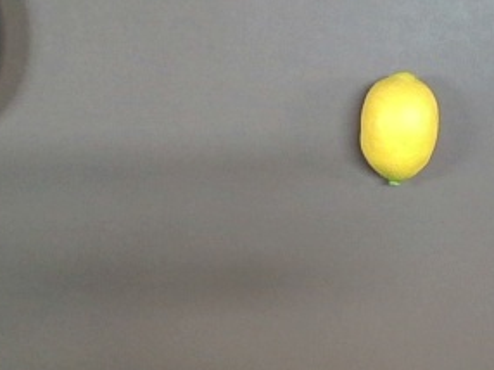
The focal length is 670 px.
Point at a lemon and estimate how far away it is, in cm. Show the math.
Location: (399, 114)
Endpoints: (396, 184), (403, 72)
Size in pixels = sqrt((403 - 396)**2 + (184 - 72)**2) = 112 px
True size ~ 8.9 cm
Depth = focal length * true size / size in pixels = 670 * 8.9 / 112 = 53.2 cm
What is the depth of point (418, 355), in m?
0.623
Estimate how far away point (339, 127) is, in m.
0.577
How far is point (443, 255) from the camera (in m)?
0.601
